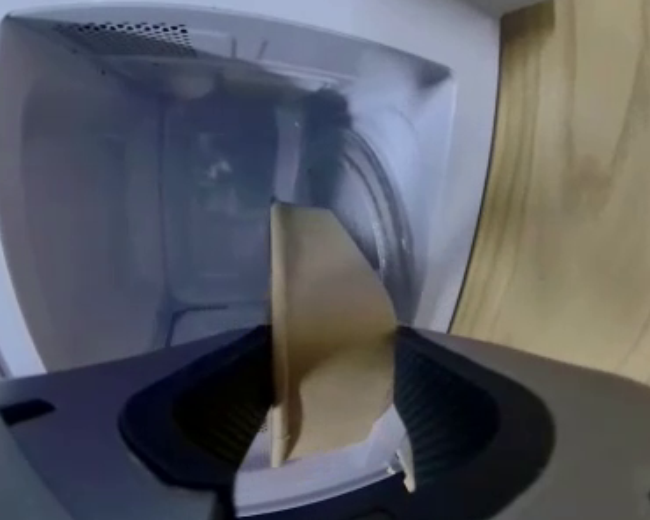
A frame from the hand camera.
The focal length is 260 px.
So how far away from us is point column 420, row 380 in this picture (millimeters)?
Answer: 88 millimeters
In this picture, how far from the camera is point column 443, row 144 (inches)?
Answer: 4.3 inches
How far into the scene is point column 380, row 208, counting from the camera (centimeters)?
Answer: 15.0 centimeters
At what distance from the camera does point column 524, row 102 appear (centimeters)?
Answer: 10.2 centimeters
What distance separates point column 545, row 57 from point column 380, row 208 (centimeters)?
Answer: 12.2 centimeters
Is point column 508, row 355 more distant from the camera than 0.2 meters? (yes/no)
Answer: no
